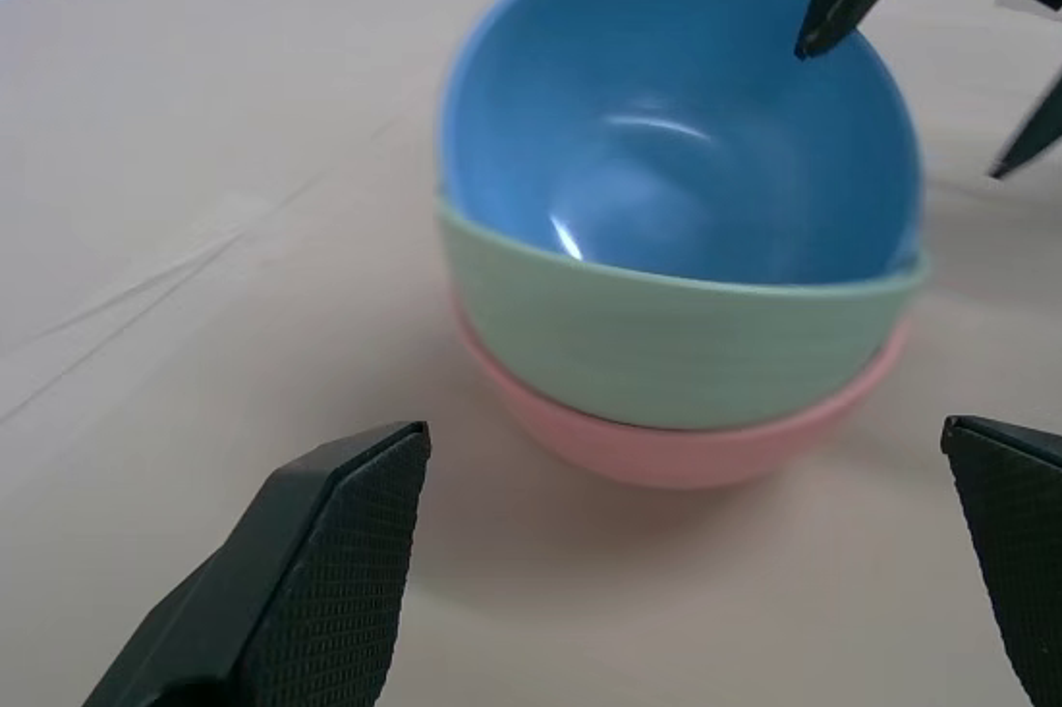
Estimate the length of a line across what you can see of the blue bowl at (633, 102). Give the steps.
Physical size ≈ 13.2 cm
Edge pixels: (451, 76), (915, 143)
Size in pixels = √((915 − 451)² + (143 − 76)²) = 469 px
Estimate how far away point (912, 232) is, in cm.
21.2
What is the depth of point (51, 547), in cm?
22.6
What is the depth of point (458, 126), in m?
0.207
